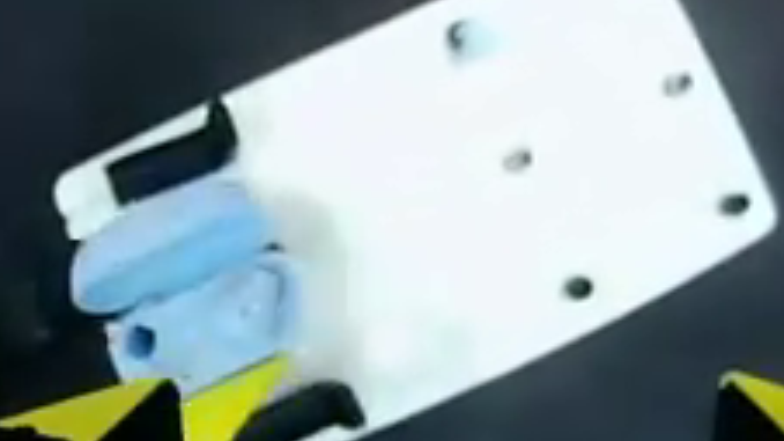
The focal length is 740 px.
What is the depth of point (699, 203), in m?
0.314
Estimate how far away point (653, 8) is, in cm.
32.5
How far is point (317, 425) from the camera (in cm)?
27.8
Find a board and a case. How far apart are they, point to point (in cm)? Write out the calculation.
Board: at (459, 161), depth ≈ 31.0 cm
Case: at (185, 279), depth ≈ 15.0 cm
Gap in the image plane ≈ 5.9 cm
Depth gap = 31.0 - 15.0 = 16.0 cm
Distance = √(gap in the image plane² + depth gap²) = √(5.9² + 16.0²) = 17.1 cm
